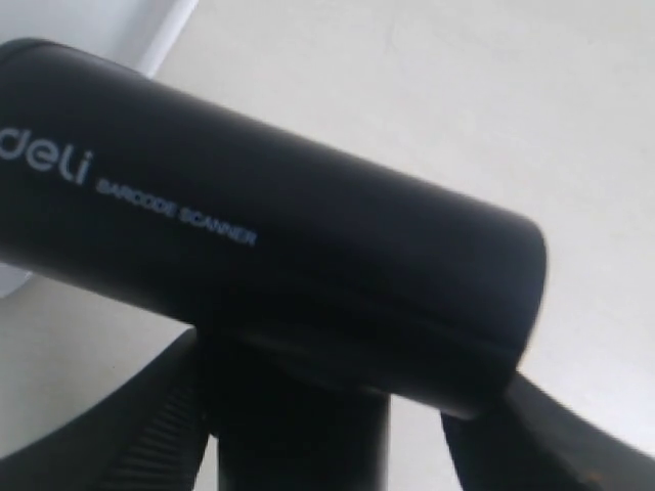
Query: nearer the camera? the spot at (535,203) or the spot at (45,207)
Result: Closer: the spot at (45,207)
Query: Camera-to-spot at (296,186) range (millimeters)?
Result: Around 73 mm.
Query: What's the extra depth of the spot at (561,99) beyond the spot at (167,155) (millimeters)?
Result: My estimate is 167 mm.
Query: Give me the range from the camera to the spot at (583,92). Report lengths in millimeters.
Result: Roughly 241 mm from the viewpoint.
